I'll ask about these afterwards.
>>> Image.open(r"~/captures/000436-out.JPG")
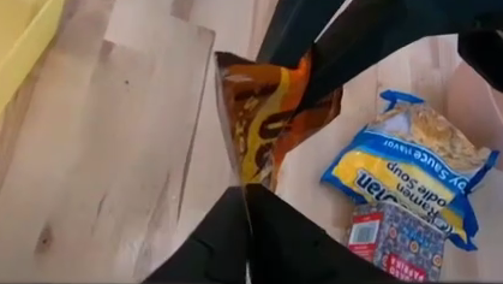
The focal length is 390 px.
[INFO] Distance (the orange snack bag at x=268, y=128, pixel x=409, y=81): 36.0 cm
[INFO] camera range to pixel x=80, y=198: 25.2 cm
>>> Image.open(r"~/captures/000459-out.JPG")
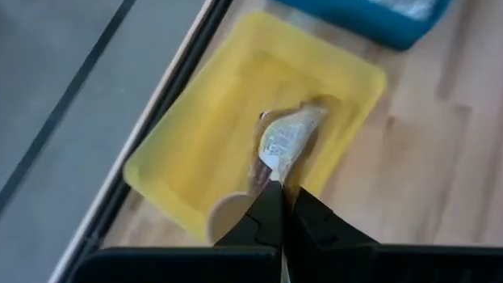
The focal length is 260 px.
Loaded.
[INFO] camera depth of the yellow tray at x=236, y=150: 34.4 cm
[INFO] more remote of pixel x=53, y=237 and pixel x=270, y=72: Pixel x=53, y=237
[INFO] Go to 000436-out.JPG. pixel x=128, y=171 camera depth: 27.2 cm
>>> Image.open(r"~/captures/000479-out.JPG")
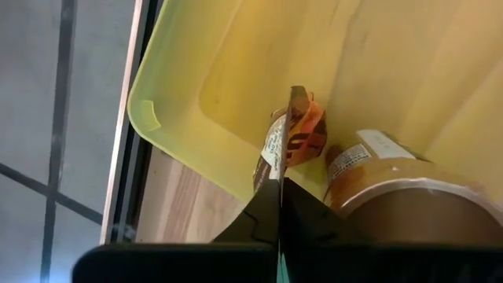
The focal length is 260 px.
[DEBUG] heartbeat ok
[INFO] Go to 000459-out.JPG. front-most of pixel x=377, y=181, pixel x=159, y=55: Pixel x=377, y=181
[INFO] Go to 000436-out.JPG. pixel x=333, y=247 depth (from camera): 7.2 cm
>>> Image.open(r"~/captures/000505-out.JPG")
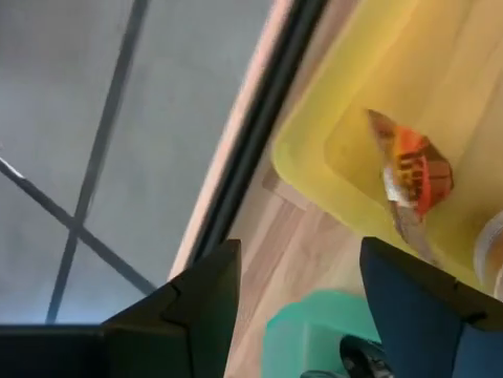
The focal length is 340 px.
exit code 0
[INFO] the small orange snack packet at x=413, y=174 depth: 15.4 cm
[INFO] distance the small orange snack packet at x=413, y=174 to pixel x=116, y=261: 157.9 cm
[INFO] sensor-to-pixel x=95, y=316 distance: 164.3 cm
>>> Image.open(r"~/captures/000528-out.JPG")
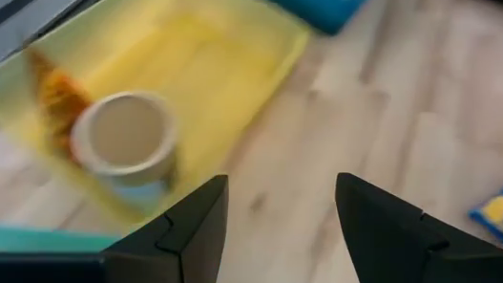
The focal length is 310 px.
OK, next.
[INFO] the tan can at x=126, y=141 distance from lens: 19.0 cm
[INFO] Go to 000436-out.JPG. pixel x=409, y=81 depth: 43.3 cm
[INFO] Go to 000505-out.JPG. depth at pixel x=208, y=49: 120.9 cm
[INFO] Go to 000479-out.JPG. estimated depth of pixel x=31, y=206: 149.4 cm
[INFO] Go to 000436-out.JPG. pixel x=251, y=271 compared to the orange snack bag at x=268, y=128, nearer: Pixel x=251, y=271
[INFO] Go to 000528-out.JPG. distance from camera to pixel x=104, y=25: 34.0 cm
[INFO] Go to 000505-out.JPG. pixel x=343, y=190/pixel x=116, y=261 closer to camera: Pixel x=343, y=190
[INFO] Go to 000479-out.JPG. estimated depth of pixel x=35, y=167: 142.1 cm
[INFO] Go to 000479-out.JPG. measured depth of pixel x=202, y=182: 22.5 cm
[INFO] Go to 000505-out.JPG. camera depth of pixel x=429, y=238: 22.5 cm
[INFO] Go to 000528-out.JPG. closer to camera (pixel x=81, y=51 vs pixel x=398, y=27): Pixel x=81, y=51
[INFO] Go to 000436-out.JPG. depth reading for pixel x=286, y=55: 11.9 cm
